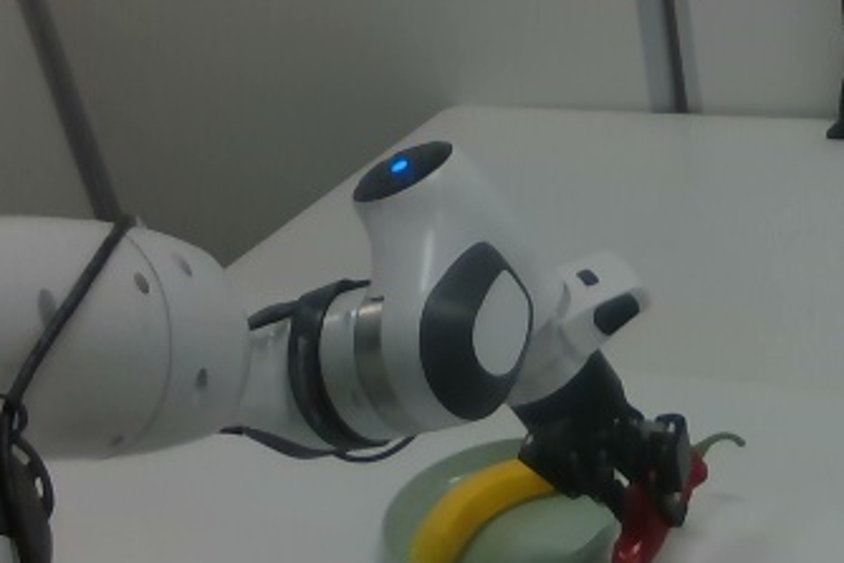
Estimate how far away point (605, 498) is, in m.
1.15
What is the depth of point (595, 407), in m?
1.05
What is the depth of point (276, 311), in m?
0.96
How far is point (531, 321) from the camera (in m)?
0.99
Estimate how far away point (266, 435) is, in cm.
94.3
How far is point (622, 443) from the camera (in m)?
1.08
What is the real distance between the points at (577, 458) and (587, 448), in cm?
1.0
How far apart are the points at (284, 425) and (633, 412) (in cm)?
25.7
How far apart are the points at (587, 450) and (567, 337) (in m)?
0.12
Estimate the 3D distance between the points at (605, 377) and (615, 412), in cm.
2.6
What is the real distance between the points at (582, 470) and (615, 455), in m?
0.04
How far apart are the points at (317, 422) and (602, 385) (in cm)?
21.0
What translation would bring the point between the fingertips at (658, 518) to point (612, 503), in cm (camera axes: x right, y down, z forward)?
-3.4, -1.2, -1.4
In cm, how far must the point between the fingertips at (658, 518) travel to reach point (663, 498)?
4.4
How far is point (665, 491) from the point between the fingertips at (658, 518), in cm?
5.5
